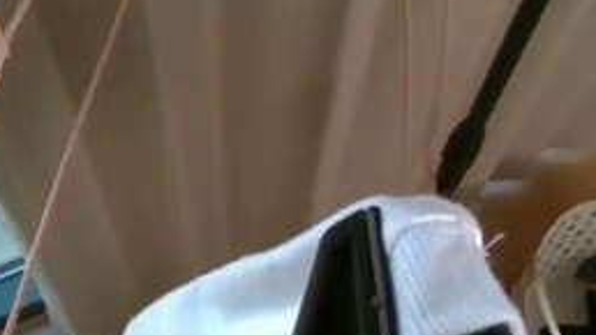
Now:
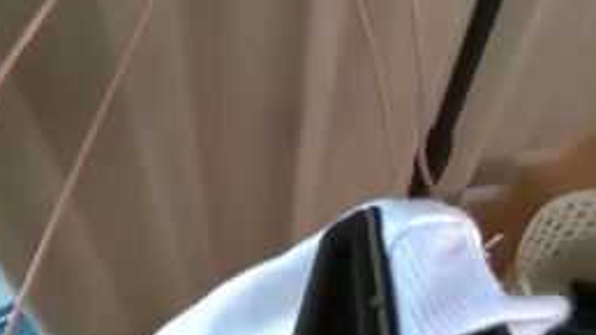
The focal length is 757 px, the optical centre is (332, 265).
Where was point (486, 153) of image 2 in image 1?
[510, 147]
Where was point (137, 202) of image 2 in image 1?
[157, 166]
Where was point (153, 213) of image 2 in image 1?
[172, 179]
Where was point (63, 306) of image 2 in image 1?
[69, 265]
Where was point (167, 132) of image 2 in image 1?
[194, 98]
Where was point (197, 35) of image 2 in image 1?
[233, 2]
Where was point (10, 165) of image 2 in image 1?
[32, 116]
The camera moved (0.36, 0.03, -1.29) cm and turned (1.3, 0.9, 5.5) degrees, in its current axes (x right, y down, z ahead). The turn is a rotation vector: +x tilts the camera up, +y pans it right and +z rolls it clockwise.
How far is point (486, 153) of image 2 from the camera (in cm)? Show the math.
Match in image 1: (510, 147)
Lens distortion: small
With the camera's turn undone = (510, 147) rotated by (-1.3, -0.9, -5.5) degrees = (486, 149)
Disparity in y = 149 - 153 = -4 px, too small to triangulate
Depth: about 150.1 cm
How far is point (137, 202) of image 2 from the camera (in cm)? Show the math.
Match in image 1: (157, 166)
Lens distortion: small
With the camera's turn undone = (157, 166) rotated by (-1.3, -0.9, -5.5) degrees = (137, 201)
Disparity in y = 201 - 202 = -1 px, too small to triangulate
Depth: about 89.4 cm
